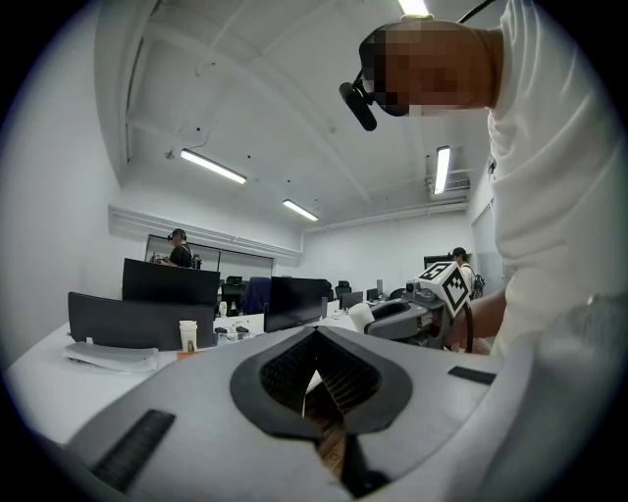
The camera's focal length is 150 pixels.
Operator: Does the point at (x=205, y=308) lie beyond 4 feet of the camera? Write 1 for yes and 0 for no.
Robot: 0
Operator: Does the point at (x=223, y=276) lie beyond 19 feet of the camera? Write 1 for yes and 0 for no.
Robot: 0
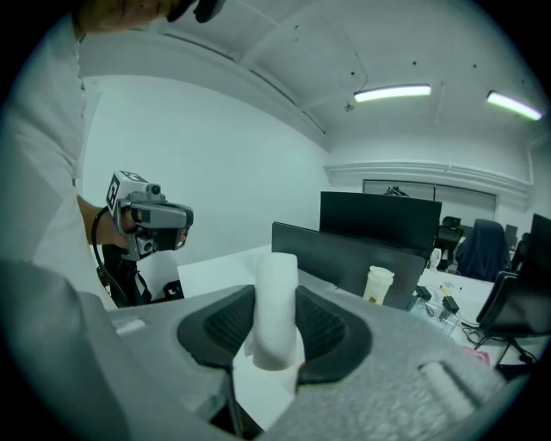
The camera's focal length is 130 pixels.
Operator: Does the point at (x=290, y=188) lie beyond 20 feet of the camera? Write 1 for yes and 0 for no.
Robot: 0
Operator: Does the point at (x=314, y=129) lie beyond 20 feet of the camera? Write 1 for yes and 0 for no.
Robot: 0
